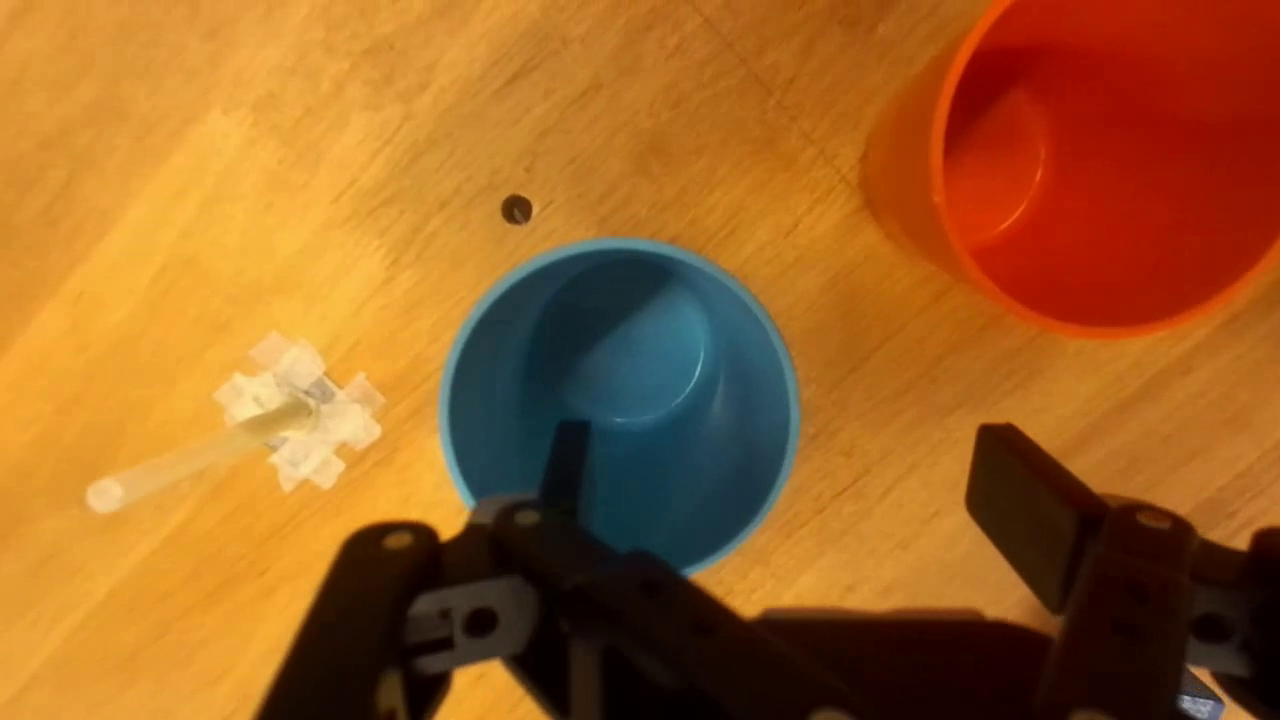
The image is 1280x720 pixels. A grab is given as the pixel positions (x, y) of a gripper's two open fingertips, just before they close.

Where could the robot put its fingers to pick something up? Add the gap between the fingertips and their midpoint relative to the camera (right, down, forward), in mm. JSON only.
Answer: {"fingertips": [[128, 436], [236, 506]], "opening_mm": 30, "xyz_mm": [-112, 26, 179]}

